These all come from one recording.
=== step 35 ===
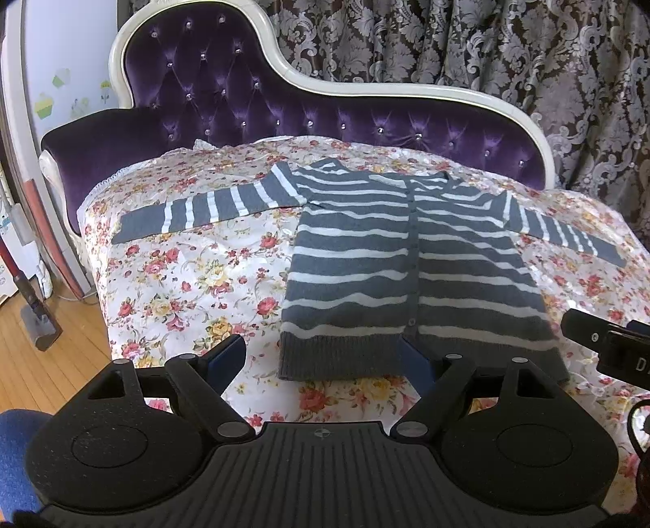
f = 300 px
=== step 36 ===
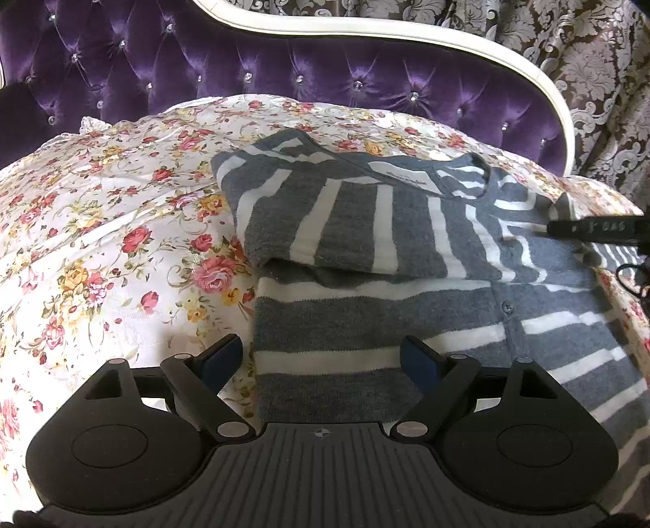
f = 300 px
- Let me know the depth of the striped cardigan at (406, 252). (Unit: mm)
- Approx. 178 mm
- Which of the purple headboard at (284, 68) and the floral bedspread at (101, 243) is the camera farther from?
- The purple headboard
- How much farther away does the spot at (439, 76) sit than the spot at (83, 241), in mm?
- Approx. 213 mm
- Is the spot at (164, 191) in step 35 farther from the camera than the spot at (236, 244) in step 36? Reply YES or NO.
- YES
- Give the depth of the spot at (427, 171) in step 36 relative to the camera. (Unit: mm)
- Approx. 298 mm
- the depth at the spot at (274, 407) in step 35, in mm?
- Approx. 219 mm
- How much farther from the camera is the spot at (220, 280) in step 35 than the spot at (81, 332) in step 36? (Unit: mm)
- 212 mm
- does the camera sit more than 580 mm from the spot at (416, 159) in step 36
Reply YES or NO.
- NO
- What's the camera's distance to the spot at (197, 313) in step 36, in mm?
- Approx. 150 mm
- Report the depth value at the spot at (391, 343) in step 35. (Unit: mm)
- Approx. 261 mm
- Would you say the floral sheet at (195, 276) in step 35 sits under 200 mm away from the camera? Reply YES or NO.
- NO
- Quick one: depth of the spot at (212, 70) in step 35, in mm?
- Approx. 652 mm
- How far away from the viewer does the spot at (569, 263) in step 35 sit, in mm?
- Approx. 364 mm
